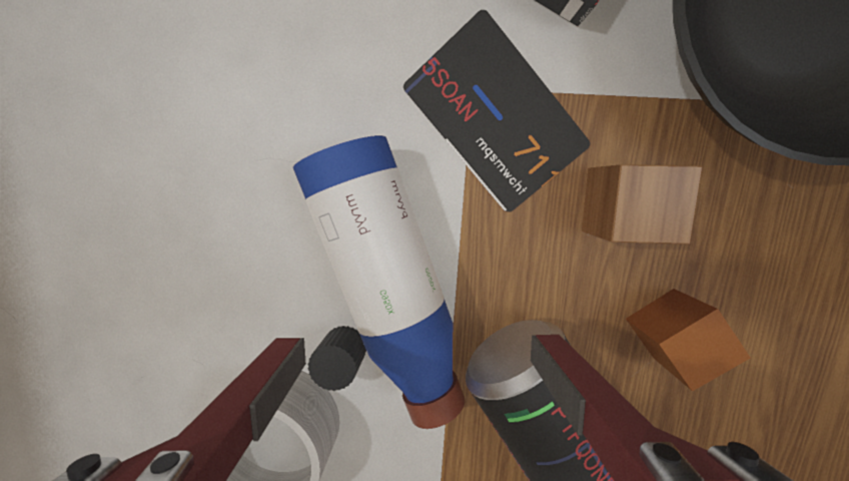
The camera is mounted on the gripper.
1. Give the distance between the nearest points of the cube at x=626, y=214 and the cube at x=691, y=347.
approx. 0.03 metres
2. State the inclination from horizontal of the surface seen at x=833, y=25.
approx. 0°
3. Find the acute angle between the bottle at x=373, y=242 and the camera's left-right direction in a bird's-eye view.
approx. 70°
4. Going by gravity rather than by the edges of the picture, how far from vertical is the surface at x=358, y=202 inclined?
approx. 76°
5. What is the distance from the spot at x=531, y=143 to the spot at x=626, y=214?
approx. 0.06 metres
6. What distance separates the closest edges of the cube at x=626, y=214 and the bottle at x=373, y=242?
approx. 0.08 metres
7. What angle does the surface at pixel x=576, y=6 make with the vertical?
approx. 0°
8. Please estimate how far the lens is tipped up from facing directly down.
approx. 10°
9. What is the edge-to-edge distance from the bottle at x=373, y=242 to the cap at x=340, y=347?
approx. 0.01 metres
